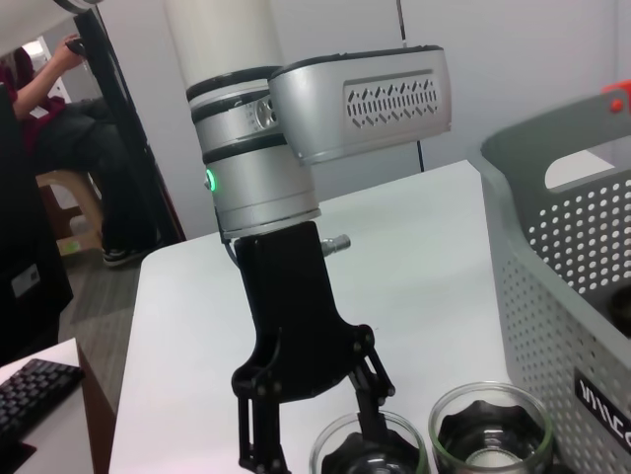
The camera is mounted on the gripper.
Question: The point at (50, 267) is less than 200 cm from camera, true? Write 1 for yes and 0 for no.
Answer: 1

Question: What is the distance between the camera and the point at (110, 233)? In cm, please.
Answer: approximately 234.9 cm

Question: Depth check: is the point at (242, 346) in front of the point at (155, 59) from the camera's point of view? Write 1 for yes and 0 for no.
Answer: 1

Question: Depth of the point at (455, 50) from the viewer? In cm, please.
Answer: approximately 85.3 cm

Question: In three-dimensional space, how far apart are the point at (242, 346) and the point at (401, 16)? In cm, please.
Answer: approximately 52.0 cm

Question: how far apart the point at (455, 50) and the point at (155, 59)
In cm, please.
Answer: approximately 41.7 cm

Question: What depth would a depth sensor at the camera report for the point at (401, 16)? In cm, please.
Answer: approximately 83.2 cm

